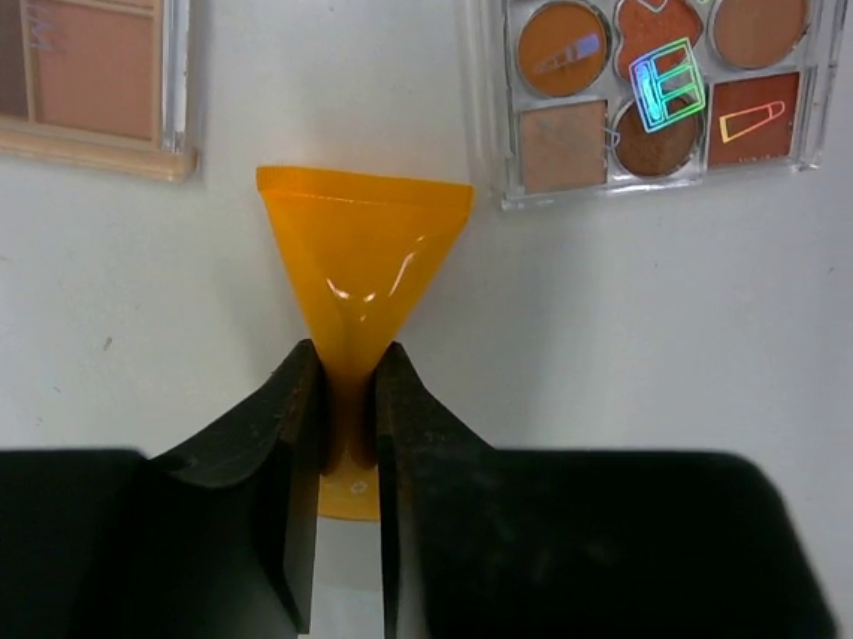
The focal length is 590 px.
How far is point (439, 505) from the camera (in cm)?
3.3
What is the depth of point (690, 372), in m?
0.161
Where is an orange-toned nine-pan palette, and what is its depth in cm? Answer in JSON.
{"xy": [659, 50], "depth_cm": 12.4}
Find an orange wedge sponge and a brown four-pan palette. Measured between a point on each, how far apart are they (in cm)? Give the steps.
Orange wedge sponge: at (366, 259), depth: about 12.2 cm
Brown four-pan palette: at (41, 35), depth: about 12.1 cm
Difference in the image plane: about 8.3 cm
Depth difference = 12.2 - 12.1 = 0.1 cm
Distance = sqrt(difference in the image plane^2 + depth difference^2) = sqrt(8.3^2 + 0.1^2) = 8.3 cm
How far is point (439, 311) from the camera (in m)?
0.154
